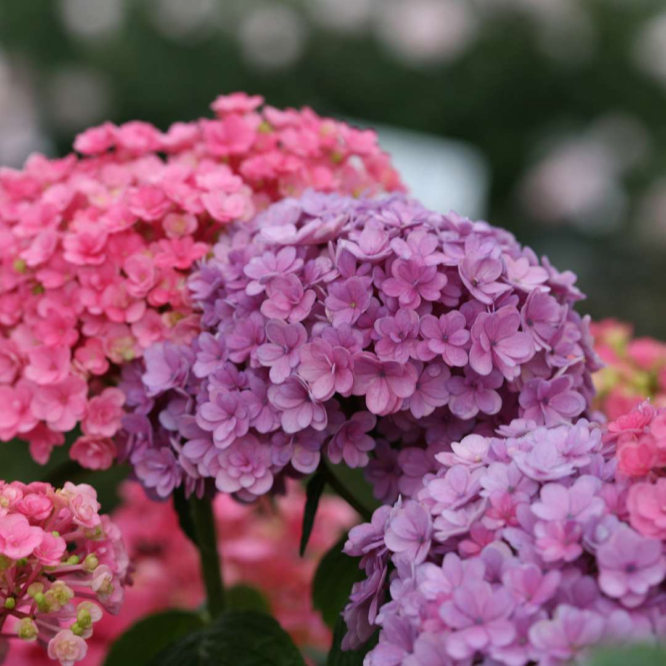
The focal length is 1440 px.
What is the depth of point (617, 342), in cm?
66.3
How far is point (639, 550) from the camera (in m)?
0.405
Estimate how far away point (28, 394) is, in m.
0.521
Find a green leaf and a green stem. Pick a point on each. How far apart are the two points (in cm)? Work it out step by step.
Green leaf: at (334, 582), depth ≈ 55.2 cm
Green stem: at (208, 554), depth ≈ 57.2 cm
Difference across the image ≈ 5.0 cm
Depth difference = 57.2 − 55.2 = 2.0 cm
Distance = √(difference across the image² + depth difference²) = √(5.0² + 2.0²) = 5.4 cm
